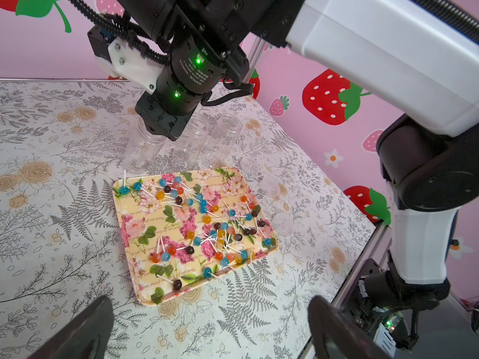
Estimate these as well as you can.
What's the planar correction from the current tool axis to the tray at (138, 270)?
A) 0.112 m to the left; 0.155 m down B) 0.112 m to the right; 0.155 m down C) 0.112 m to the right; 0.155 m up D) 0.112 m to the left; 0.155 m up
A
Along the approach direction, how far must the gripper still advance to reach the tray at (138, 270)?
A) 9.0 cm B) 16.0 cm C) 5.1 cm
B
